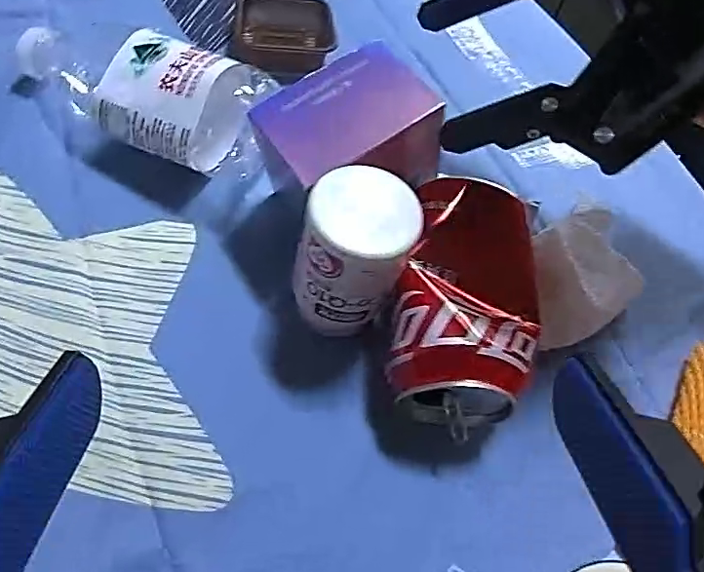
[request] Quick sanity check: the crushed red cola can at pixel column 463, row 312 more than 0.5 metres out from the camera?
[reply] no
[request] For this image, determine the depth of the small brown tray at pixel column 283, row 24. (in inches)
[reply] 16.1
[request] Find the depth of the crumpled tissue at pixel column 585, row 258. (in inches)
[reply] 12.7
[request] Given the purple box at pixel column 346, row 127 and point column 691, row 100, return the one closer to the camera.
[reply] point column 691, row 100
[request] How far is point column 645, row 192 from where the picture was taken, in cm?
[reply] 41.4
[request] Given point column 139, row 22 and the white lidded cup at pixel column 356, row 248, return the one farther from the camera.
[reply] point column 139, row 22
